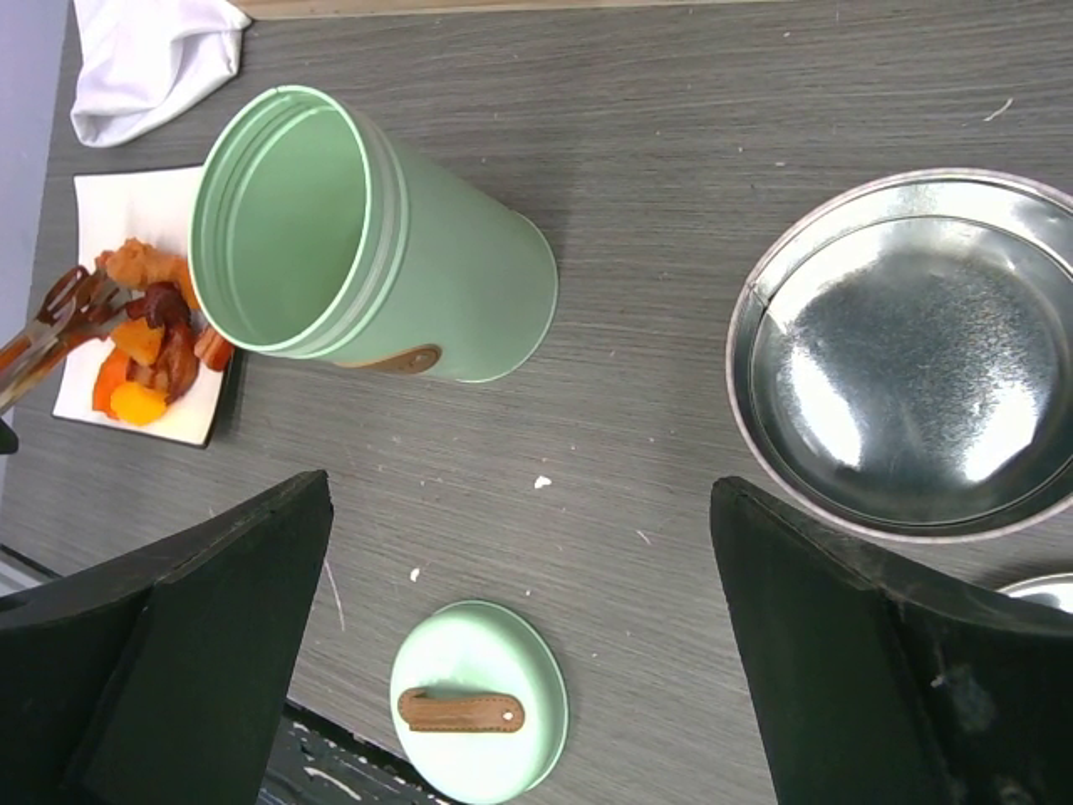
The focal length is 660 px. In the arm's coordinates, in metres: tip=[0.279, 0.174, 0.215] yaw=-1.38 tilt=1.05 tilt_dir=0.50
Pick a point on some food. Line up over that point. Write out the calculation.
Food: pixel (158, 356)
Spot straight below the gripper: (713, 483)
Gap right in the picture ≈ -0.382 m
Gap up in the picture ≈ 0.089 m
Picture right, in the arm's axes = (cos(yaw), sin(yaw)) = (cos(-1.38), sin(-1.38)) = (0.190, -0.982)
Picture up, in the arm's axes = (-sin(yaw), cos(yaw)) = (0.982, 0.190)
Move = gap right × picture right + gap up × picture up = -0.382 × (0.190, -0.982) + 0.089 × (0.982, 0.190) = (0.015, 0.392) m
Goal = tip + move = (0.279, 0.174) + (0.015, 0.392) = (0.294, 0.566) m
Distance to move = √(0.015² + 0.392²) = 0.392 m
Lined up before moving (within 0.02 m)? 0.392 ≥ 0.02, so no
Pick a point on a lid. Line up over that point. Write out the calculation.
Lid: pixel (478, 686)
Spot straight below the gripper: (713, 483)
Gap right in the picture ≈ -0.124 m
Gap up in the picture ≈ -0.109 m
Picture right, in the arm's axes = (cos(yaw), sin(yaw)) = (cos(-1.38), sin(-1.38)) = (0.190, -0.982)
Picture up, in the arm's axes = (-sin(yaw), cos(yaw)) = (0.982, 0.190)
Move = gap right × picture right + gap up × picture up = -0.124 × (0.190, -0.982) + (-0.109) × (0.982, 0.190) = (-0.131, 0.101) m
Goal = tip + move = (0.279, 0.174) + (-0.131, 0.101) = (0.148, 0.275) m
Distance to move = √((-0.131)² + 0.101²) = 0.165 m
Lined up before moving (within 0.02 m)? 0.165 ≥ 0.02, so no
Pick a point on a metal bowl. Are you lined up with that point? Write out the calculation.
Metal bowl: pixel (899, 369)
Spot straight below the gripper: (713, 483)
Gap right in the picture ≈ 0.084 m
Gap up in the picture ≈ 0.050 m
Picture right, in the arm's axes = (cos(yaw), sin(yaw)) = (cos(-1.38), sin(-1.38)) = (0.190, -0.982)
Picture up, in the arm's axes = (-sin(yaw), cos(yaw)) = (0.982, 0.190)
Move = gap right × picture right + gap up × picture up = 0.084 × (0.190, -0.982) + 0.050 × (0.982, 0.190) = (0.065, -0.073) m
Goal = tip + move = (0.279, 0.174) + (0.065, -0.073) = (0.344, 0.101) m
Distance to move = √(0.065² + (-0.073)²) = 0.098 m
Lined up (within 0.02 m)? 0.098 ≥ 0.02, so no
